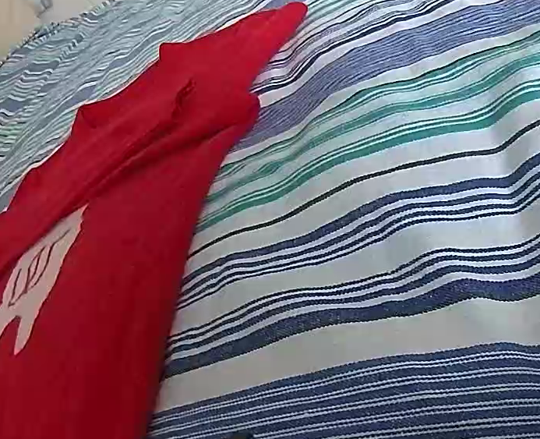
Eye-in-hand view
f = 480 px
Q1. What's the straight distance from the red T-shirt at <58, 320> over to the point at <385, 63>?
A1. Roughly 219 millimeters

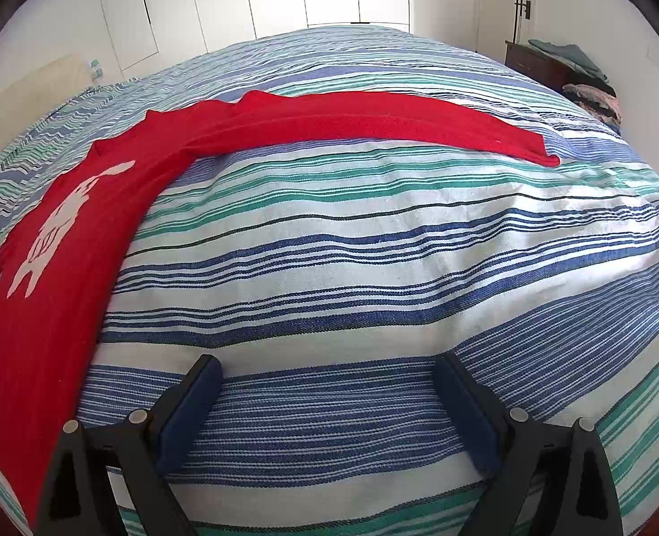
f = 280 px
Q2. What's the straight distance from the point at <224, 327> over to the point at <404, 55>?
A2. Roughly 578 millimeters

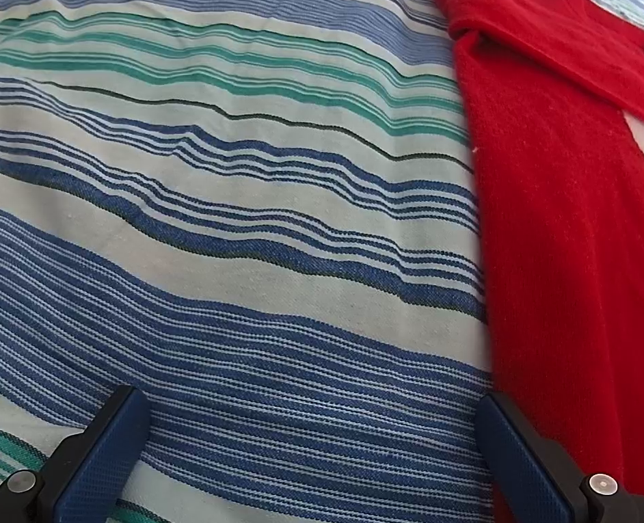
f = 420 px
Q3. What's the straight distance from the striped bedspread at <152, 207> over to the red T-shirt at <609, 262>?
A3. Roughly 160 millimeters

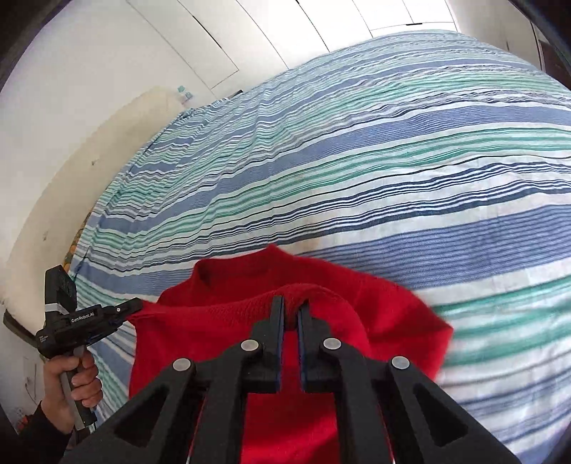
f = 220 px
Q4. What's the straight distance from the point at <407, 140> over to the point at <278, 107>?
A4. Roughly 473 millimeters

